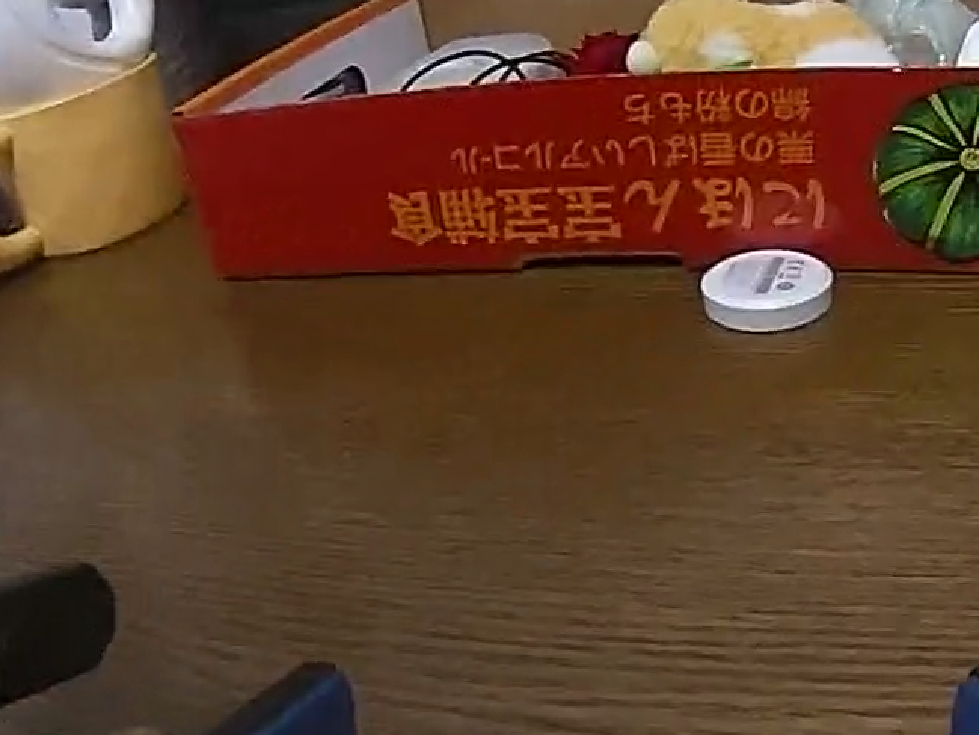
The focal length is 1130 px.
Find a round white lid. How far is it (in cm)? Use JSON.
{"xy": [765, 289], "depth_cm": 33.8}
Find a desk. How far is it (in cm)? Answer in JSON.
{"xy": [656, 538], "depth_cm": 25.9}
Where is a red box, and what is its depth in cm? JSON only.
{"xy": [641, 206], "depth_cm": 36.4}
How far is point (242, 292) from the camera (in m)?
0.413
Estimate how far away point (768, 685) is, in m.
0.215
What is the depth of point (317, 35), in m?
0.480
